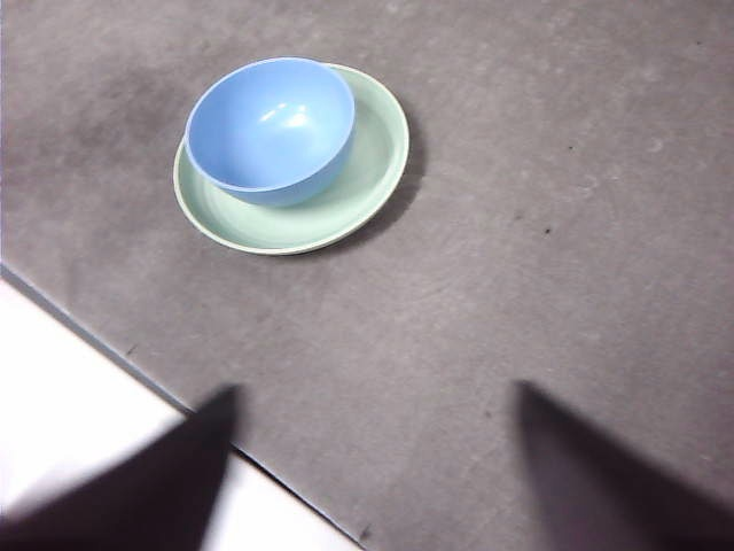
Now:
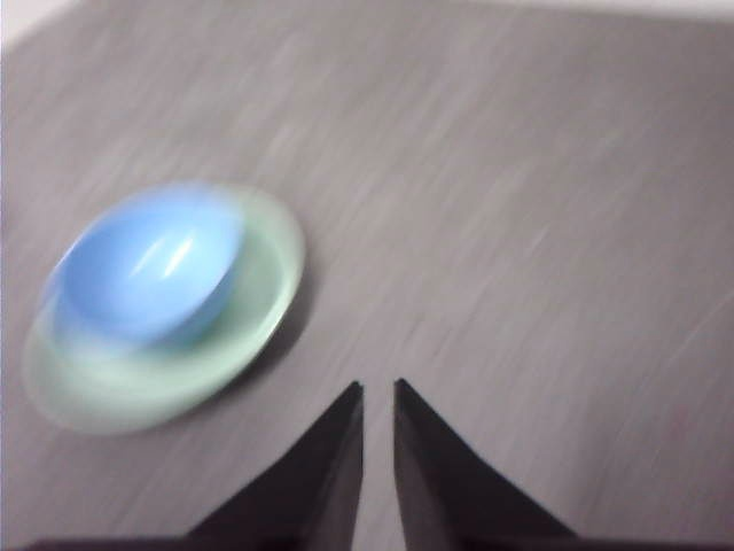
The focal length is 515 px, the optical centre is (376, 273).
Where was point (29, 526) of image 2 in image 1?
[175, 331]
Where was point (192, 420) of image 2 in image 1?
[311, 266]
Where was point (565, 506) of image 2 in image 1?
[642, 395]
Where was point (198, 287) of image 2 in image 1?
[321, 146]
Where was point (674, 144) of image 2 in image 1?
out of view
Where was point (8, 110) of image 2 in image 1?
out of view
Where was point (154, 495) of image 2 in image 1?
[278, 322]
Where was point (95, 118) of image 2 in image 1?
out of view
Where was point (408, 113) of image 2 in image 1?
out of view
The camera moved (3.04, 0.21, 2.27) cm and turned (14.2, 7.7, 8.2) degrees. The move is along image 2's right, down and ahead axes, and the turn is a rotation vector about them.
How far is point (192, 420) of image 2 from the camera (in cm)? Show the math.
In image 1: (311, 266)
Lens distortion: small
With the camera's turn undone = (311, 266) rotated by (-14.2, -7.7, -8.2) degrees = (245, 412)
Shift in x = 245 - 192 = 53 px
Pixels from centre = 245 - 376 = -131 px
Depth = (focal length × move right - pixels from centre × move ahead) / shift = (515 × 3.04 - (-131) × 2.27) / 53 = (1565.6 - (-297.37)) / 53 = 1862.97 / 53 = 35.2 cm
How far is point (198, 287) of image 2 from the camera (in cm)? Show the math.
In image 1: (321, 146)
Lens distortion: small
With the camera's turn undone = (321, 146) rotated by (-14.2, -7.7, -8.2) degrees = (243, 288)
Shift in x = 243 - 198 = 45 px
Pixels from centre = 243 - 376 = -133 px
Depth = (focal length × move right - pixels from centre × move ahead) / shift = (515 × 3.04 - (-133) × 2.27) / 45 = (1565.6 - (-301.91)) / 45 = 1867.51 / 45 = 41.5 cm
